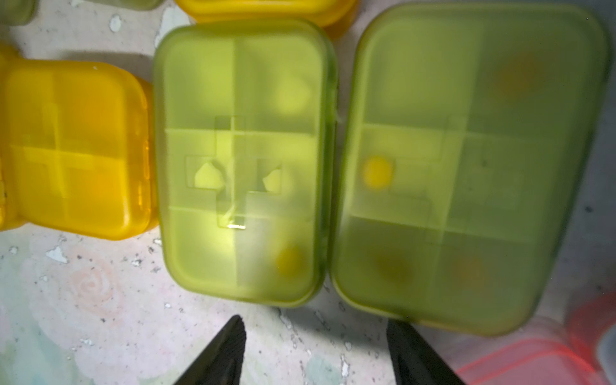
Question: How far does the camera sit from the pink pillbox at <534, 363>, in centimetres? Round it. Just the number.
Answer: 9

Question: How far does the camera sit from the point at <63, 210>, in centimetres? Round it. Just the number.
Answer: 10

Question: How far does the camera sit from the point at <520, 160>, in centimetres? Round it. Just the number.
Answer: 6

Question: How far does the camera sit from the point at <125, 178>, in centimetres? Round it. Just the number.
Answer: 9

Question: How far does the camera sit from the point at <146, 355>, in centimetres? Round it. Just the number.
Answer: 13

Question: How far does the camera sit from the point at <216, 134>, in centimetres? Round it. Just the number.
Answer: 8

